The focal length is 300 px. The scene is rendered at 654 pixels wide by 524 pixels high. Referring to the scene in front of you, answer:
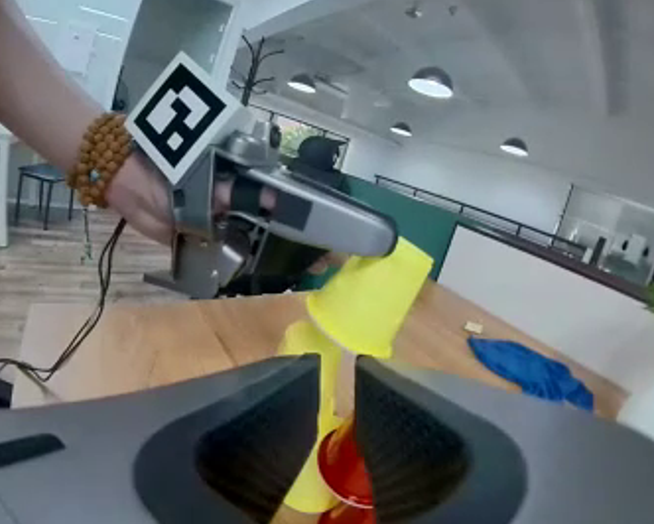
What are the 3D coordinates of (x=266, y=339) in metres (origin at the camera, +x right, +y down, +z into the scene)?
(-0.094, 0.124, 0.468)

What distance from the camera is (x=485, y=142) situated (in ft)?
17.070

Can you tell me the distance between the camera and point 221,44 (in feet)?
7.878

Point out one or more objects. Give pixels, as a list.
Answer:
- red cup [339, 479]

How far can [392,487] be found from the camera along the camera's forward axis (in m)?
0.085

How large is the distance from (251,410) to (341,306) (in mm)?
113

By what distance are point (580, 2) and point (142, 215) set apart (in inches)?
155.99

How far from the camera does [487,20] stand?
2.675m

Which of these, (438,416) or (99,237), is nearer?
(438,416)

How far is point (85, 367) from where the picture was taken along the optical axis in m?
0.296

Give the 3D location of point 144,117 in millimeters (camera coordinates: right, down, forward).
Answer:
(-120, -91, 163)

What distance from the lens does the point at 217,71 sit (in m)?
2.520

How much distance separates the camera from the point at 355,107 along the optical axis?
18.284 ft

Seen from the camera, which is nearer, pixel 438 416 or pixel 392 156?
pixel 438 416

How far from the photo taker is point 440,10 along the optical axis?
9.230 feet

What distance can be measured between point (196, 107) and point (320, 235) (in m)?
0.110

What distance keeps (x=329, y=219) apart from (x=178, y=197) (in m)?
0.095

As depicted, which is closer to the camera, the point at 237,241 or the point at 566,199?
the point at 237,241
